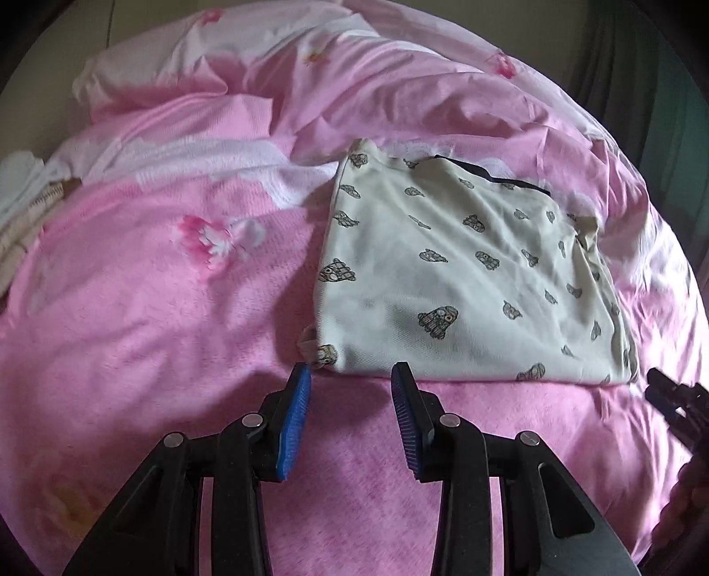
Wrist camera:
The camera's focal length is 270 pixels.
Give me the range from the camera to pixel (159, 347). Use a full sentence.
Pixel (159, 347) lies at roughly 11.5 cm from the camera.
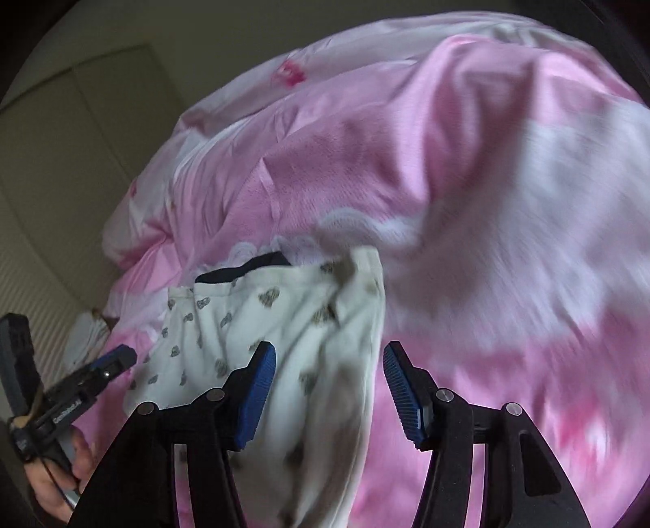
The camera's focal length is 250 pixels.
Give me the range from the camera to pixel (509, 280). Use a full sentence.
Pixel (509, 280) lies at roughly 10.8 cm from the camera.
